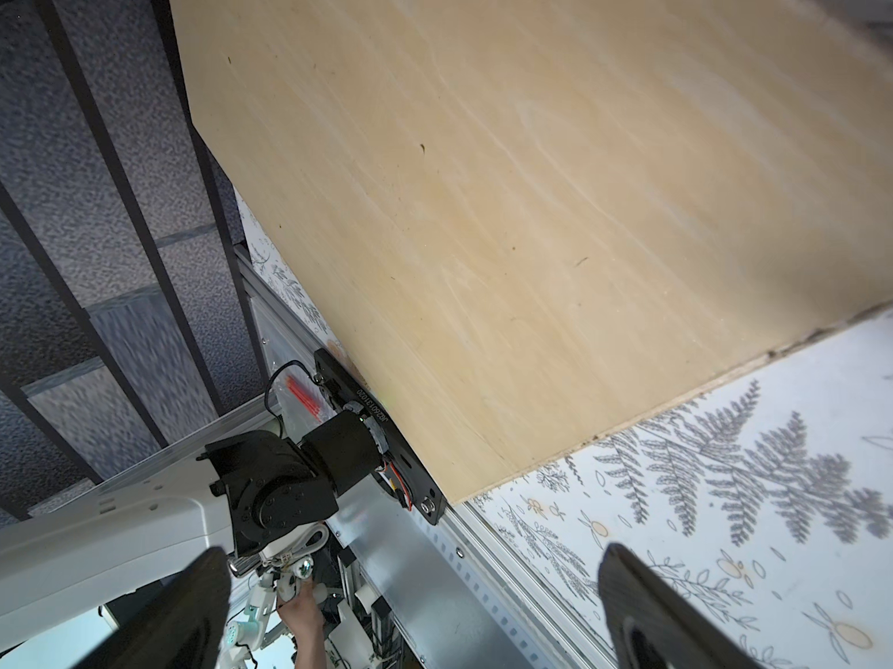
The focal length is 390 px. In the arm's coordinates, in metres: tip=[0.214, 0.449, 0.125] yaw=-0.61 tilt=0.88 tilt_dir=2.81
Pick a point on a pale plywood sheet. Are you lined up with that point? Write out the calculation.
Pale plywood sheet: pixel (572, 201)
Spot straight below the gripper: (622, 369)
Gap right in the picture ≈ -0.036 m
Gap up in the picture ≈ 0.050 m
Picture right, in the arm's axes = (cos(yaw), sin(yaw)) = (cos(-0.61), sin(-0.61)) = (0.820, -0.573)
Picture up, in the arm's axes = (-sin(yaw), cos(yaw)) = (0.573, 0.820)
Move = gap right × picture right + gap up × picture up = -0.036 × (0.820, -0.573) + 0.050 × (0.573, 0.820) = (-0.001, 0.062) m
Target = tip + move = (0.214, 0.449) + (-0.001, 0.062) = (0.213, 0.511) m
Distance to move = √((-0.001)² + 0.062²) = 0.062 m
Lined up (within 0.02 m)? 0.062 ≥ 0.02, so no
